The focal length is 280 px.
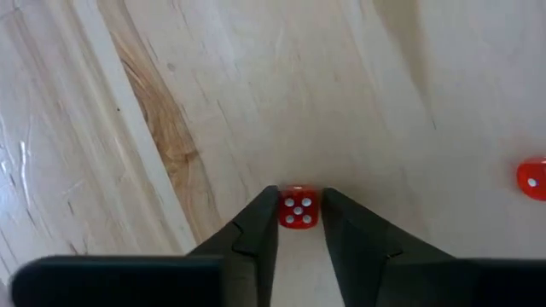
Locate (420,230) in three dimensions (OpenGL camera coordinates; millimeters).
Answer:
(55, -28, -104)

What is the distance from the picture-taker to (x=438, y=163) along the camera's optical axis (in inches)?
4.01

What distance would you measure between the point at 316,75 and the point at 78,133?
98mm

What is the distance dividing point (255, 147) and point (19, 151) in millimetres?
99

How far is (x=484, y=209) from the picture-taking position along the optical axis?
0.333ft

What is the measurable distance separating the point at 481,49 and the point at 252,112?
0.283 feet

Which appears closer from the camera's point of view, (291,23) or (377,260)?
(377,260)

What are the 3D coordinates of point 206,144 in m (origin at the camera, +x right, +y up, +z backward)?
(-0.027, 0.004, -0.108)

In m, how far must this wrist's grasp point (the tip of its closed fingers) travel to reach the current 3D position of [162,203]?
0.055

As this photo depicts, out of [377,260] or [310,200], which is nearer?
[377,260]

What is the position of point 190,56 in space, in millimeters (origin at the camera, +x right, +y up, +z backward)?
(-33, 38, -107)

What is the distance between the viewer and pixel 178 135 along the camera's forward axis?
4.27 inches

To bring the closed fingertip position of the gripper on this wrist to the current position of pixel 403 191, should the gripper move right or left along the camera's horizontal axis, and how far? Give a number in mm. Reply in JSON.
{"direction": "right", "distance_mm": 38}

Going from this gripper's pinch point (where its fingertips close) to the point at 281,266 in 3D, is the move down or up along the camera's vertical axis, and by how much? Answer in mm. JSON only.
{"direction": "down", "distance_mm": 24}

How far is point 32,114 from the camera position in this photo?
112 mm

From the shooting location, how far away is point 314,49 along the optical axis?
10.3 centimetres

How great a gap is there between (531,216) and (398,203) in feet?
0.156

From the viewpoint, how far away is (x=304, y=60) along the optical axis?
0.104 m

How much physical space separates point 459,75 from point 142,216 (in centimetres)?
13.3

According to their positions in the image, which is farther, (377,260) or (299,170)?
(299,170)

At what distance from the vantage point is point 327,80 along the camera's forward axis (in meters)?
0.103

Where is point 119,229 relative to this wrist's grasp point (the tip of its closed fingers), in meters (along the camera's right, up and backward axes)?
(-0.074, -0.011, -0.003)

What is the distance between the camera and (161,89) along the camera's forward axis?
0.354 ft

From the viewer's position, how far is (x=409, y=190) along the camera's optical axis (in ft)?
0.338

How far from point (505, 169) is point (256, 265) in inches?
3.89
